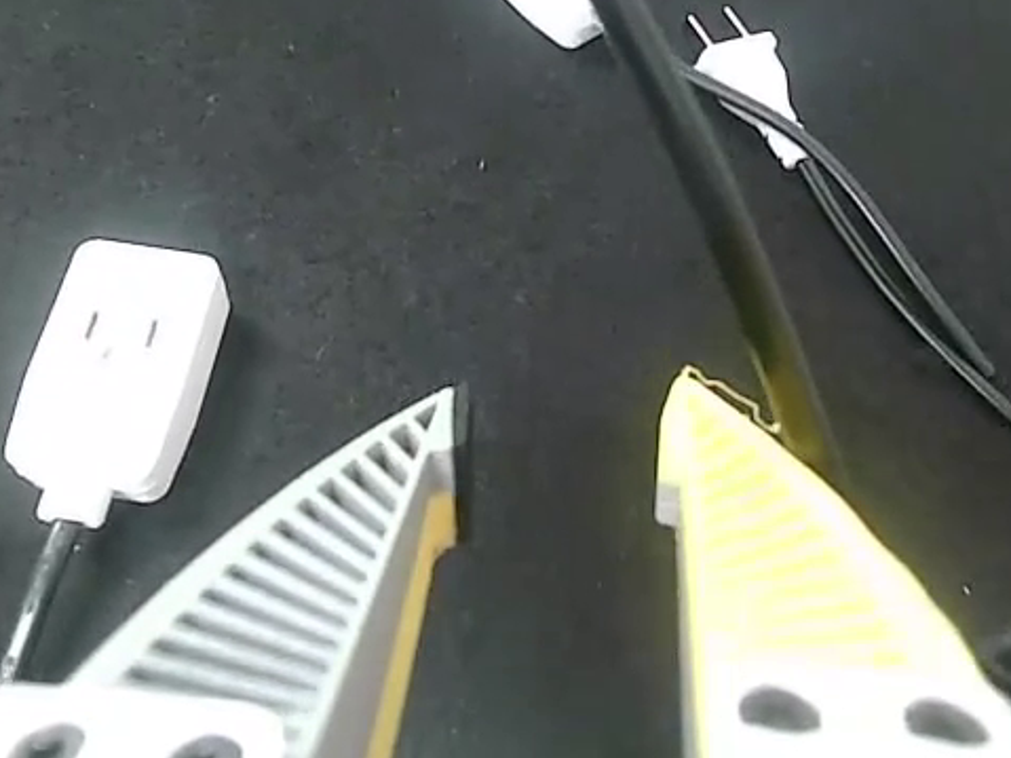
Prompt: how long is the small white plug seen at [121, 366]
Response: 5.7 cm.

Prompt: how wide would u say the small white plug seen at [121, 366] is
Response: 3.3 cm.

